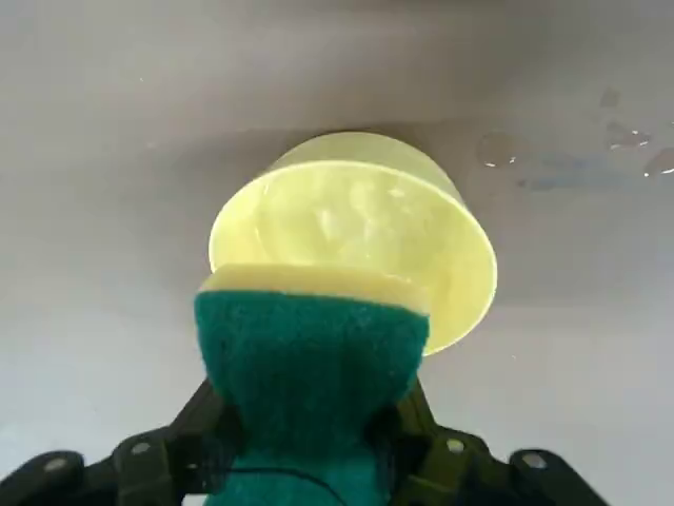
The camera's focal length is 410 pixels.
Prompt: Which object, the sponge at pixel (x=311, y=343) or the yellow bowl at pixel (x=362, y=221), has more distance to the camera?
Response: the yellow bowl

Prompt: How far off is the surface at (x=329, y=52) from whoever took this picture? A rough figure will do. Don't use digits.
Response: fifteen centimetres

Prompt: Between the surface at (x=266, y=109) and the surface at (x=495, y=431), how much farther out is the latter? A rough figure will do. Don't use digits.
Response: seventeen centimetres

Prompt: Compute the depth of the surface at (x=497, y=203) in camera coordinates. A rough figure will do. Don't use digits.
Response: nineteen centimetres

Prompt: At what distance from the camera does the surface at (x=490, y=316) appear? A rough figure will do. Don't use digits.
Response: twenty-four centimetres

